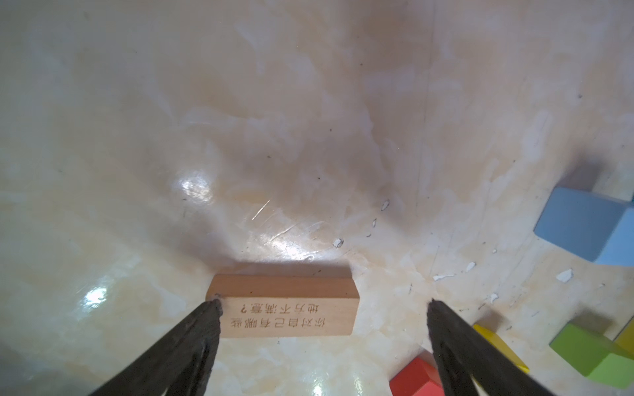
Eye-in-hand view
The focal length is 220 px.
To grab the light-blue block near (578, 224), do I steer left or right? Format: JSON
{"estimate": "right"}
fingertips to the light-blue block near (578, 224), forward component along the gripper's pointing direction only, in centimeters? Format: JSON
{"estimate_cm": 3.3}
